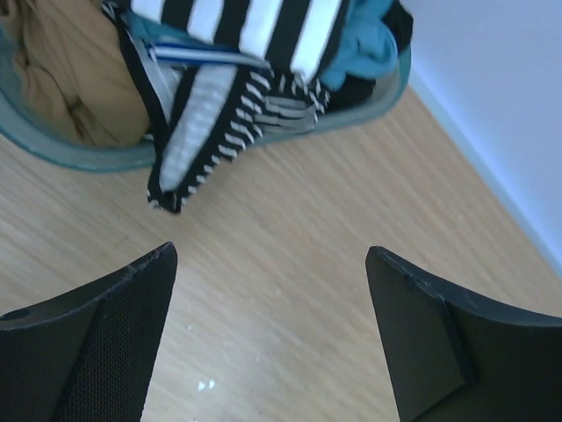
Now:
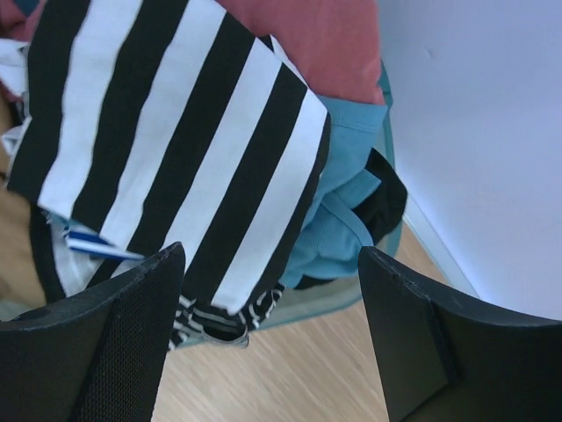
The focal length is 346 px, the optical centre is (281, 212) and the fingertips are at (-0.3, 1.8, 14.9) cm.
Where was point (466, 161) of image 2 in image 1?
out of view
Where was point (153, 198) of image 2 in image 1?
out of view
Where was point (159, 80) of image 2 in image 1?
out of view
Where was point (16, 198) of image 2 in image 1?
[103, 18]
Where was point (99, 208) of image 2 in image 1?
[184, 4]
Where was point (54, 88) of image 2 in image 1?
out of view
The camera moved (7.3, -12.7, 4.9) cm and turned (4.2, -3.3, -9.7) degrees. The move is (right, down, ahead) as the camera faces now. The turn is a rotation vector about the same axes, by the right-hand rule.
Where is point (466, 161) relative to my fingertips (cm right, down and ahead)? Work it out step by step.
Same point in image 1: out of view, so can't triangulate
Estimated depth ≈ 31.0 cm
Right of the camera ≈ 16.7 cm
Down from the camera ≈ -4.7 cm
Offset = (right, down, depth) - fingertips = (16.7, -4.7, 31.0) - (-0.3, 1.8, 14.9) = (17.0, -6.5, 16.1) cm
Between the fingers? no
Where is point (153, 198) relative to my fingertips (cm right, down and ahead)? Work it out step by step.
Same point in image 1: out of view, so can't triangulate
Estimated depth ≈ 19.0 cm
Right of the camera = (x - centre x) · depth / focal length = (153 - 281) · 19.0 / 346 = -7.0 cm
Down from the camera = (y - centre y) · depth / focal length = (198 - 212) · 19.0 / 346 = -0.8 cm
Offset = (right, down, depth) - fingertips = (-7.0, -0.8, 19.0) - (-0.3, 1.8, 14.9) = (-6.7, -2.6, 4.1) cm
Between the fingers? no
